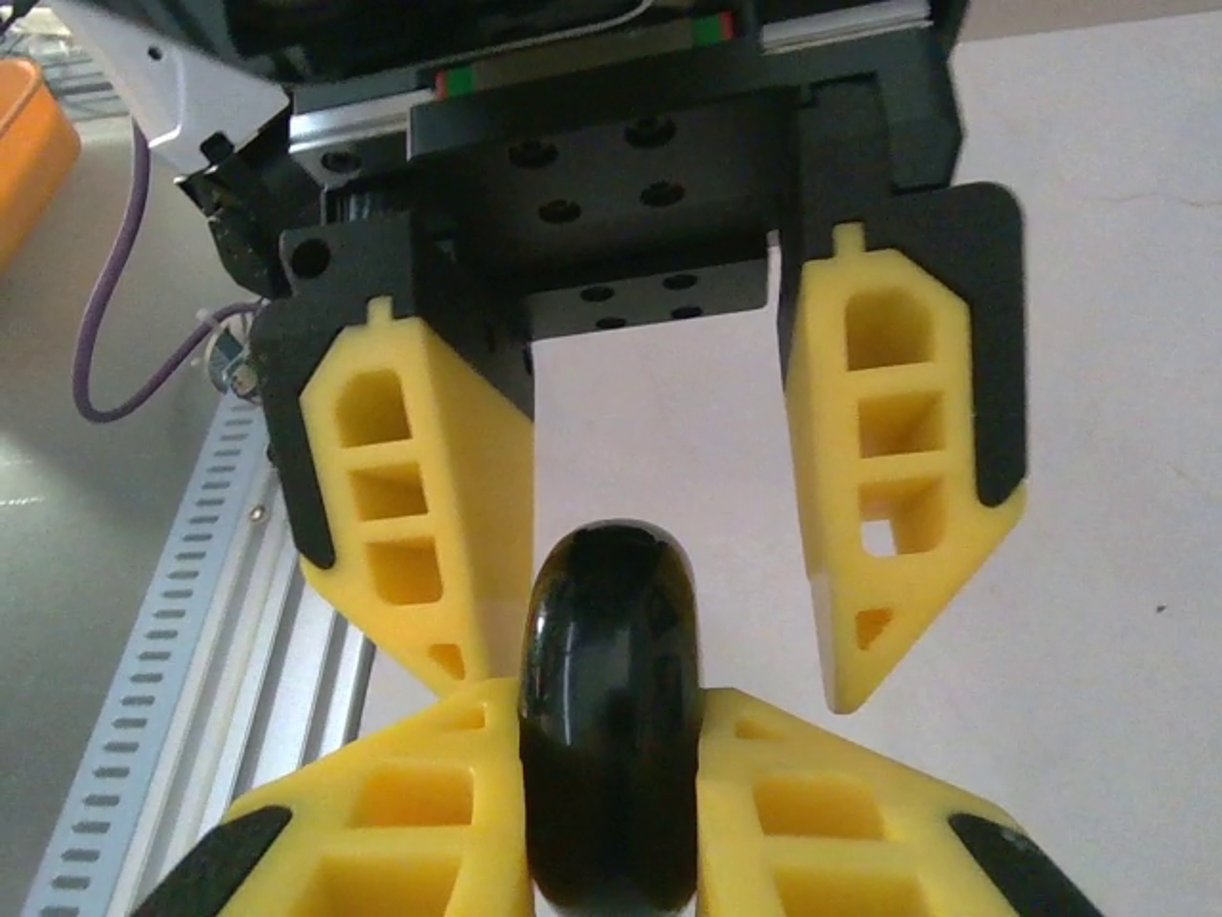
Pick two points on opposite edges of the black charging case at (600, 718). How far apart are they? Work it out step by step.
Physical size ≈ 1.8 cm
Edge pixels: (520, 718), (699, 718)
Apparent size = 699 - 520 = 179 px
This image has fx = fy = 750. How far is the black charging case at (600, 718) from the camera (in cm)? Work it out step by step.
Distance from the camera = focal length * physical size / apparent size = 750 * 1.8 / 179 = 7.5 cm
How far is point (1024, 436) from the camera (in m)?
0.09
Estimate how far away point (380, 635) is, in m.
0.11
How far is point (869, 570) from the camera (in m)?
0.10
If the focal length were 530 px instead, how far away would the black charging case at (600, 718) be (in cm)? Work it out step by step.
Distance from the camera = focal length * physical size / apparent size = 530 * 1.8 / 179 = 5.3 cm
